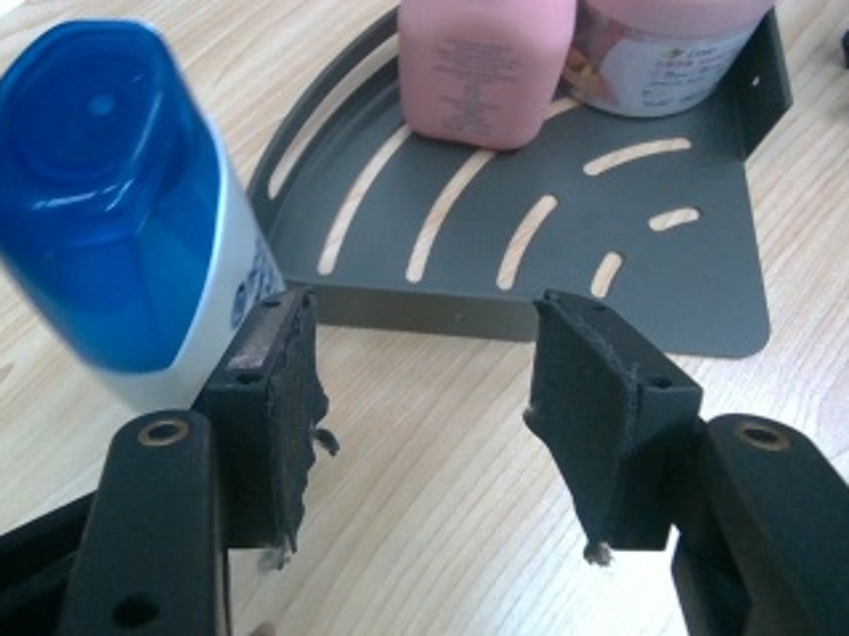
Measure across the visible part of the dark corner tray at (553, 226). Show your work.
True size ~ 22.2 cm
Opposite edges: (268, 144), (746, 186)
Apparent size = sqrt((746 - 268)**2 + (186 - 144)**2) = 480 px
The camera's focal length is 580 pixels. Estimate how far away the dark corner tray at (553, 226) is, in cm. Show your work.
Depth = focal length * true size / apparent size = 580 * 22.2 / 480 = 26.8 cm
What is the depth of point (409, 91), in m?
0.259
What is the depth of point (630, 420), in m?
0.077
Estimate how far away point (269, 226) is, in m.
0.263
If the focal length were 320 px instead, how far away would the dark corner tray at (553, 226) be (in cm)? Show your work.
Depth = focal length * true size / apparent size = 320 * 22.2 / 480 = 14.8 cm
